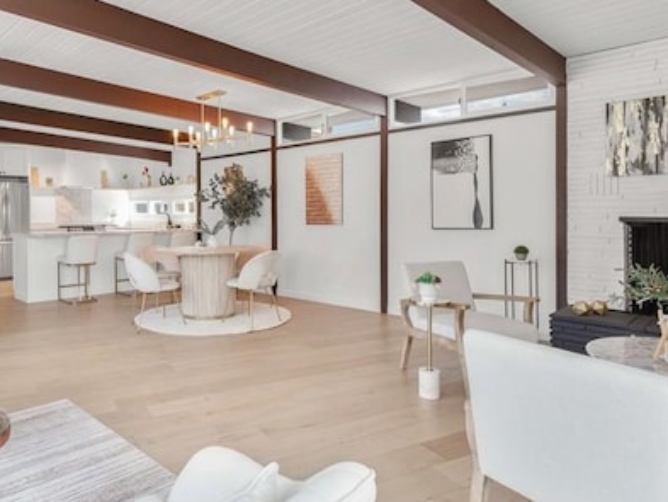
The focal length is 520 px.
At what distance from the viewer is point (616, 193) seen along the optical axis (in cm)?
487

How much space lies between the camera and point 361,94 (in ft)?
20.2

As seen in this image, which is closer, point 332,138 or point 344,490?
point 344,490

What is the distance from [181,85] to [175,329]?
2.90m

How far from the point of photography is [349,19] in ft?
13.3

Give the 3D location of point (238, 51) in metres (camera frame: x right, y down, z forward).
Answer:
(-0.90, -1.86, 4.66)

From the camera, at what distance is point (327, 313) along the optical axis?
22.0 feet

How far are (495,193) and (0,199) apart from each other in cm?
851

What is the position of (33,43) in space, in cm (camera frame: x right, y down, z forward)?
(-282, -195, 444)

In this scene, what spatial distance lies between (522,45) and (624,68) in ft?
3.77

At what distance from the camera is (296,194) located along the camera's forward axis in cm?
785

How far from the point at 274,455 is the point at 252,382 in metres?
1.23

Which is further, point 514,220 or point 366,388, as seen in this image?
point 514,220

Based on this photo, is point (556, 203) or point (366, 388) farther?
point (556, 203)

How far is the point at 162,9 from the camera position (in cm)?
370

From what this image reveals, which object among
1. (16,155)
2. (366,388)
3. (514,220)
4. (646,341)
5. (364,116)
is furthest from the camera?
(16,155)

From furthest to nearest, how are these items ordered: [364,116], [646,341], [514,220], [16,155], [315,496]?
[16,155] > [364,116] > [514,220] > [646,341] > [315,496]

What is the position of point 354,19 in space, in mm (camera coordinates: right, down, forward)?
(152, -1841, 4052)

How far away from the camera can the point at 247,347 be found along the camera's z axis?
16.4ft

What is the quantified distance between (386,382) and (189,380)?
151 cm

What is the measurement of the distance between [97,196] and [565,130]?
357 inches

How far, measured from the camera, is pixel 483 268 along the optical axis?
5.82m

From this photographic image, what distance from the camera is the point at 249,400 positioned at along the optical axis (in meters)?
3.61
